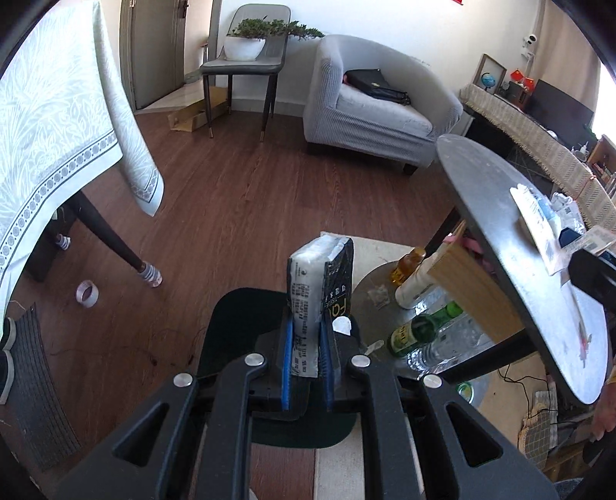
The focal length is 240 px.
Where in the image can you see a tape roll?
[87,294]

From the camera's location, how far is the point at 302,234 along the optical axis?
0.811 metres

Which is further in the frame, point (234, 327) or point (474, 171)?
point (234, 327)

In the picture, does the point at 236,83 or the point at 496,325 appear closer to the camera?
the point at 496,325

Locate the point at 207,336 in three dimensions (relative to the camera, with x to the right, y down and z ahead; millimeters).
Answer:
(-135, 113, 291)

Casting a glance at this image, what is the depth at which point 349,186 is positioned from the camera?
1033 millimetres

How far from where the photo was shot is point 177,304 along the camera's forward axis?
585 millimetres

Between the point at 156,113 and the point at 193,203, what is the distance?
130.6 cm

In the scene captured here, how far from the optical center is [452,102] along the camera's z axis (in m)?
0.762

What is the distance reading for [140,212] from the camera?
0.752 metres

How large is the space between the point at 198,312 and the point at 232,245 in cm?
24.7

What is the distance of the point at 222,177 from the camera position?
3.057ft

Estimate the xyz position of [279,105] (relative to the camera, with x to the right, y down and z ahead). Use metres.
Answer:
(-0.182, -1.032, 1.397)

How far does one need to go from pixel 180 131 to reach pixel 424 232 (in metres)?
1.473

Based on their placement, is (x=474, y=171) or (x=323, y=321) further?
(x=474, y=171)

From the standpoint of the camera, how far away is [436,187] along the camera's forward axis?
1.218m

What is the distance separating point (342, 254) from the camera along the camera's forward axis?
0.126 m

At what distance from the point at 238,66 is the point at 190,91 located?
1.383 m
